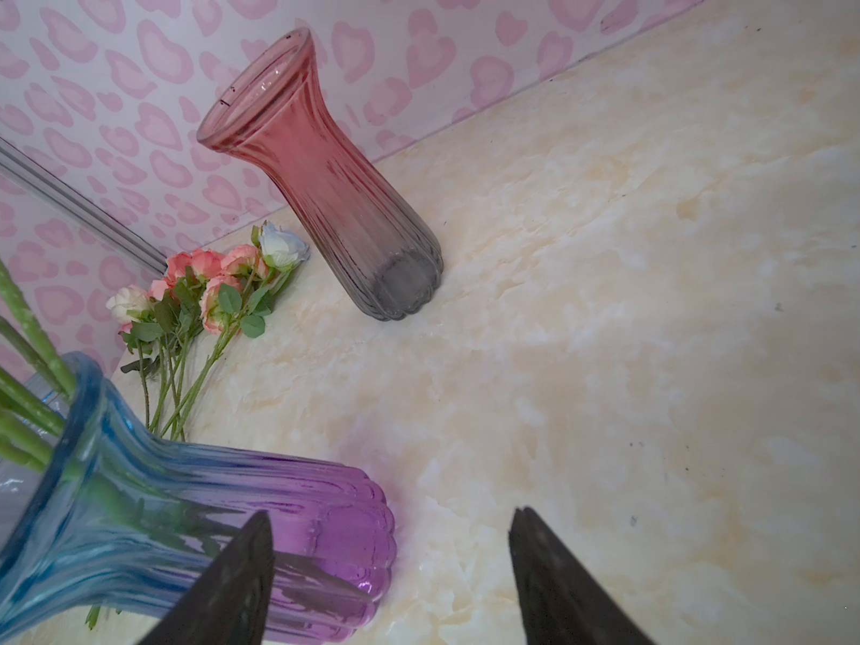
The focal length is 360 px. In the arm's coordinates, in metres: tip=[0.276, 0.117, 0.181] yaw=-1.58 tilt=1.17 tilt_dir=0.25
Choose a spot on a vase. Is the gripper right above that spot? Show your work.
Vase: pixel (269, 122)
Where the gripper would land: (537, 571)
Offset right in the picture ~ -0.061 m
Offset up in the picture ~ 0.206 m
Picture right, in the arm's axes = (cos(yaw), sin(yaw)) = (cos(-1.58), sin(-1.58)) = (-0.009, -1.000)
Picture up, in the arm's axes = (-sin(yaw), cos(yaw)) = (1.000, -0.009)
Move = offset right * picture right + offset up * picture up = -0.061 * (-0.009, -1.000) + 0.206 * (1.000, -0.009) = (0.207, 0.059) m
Goal = tip + move = (0.276, 0.117) + (0.207, 0.059) = (0.483, 0.176) m
Length of the move = sqrt(0.207**2 + 0.059**2) = 0.215 m
Lined up (within 0.02 m)? 0.215 >= 0.02, so no
